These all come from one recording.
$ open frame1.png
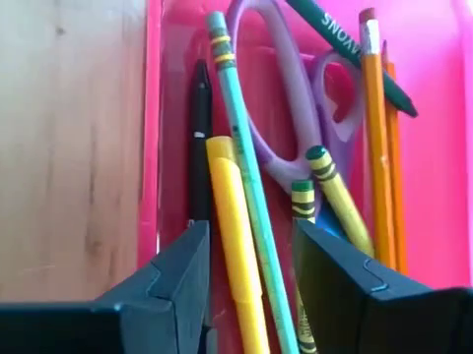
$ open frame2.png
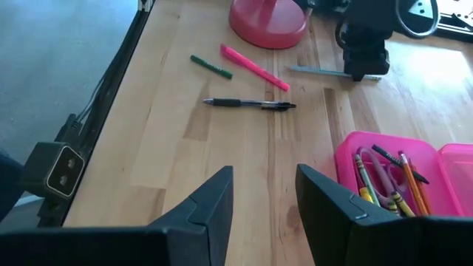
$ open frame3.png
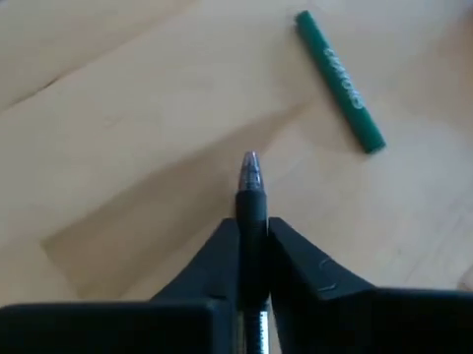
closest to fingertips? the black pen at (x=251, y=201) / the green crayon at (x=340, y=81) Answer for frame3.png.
the black pen
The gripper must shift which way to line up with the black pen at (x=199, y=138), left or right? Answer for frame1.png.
left
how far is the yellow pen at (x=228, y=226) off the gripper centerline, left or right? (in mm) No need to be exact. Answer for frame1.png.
left: 7 mm
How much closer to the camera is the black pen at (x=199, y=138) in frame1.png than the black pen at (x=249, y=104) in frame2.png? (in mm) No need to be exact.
231 mm
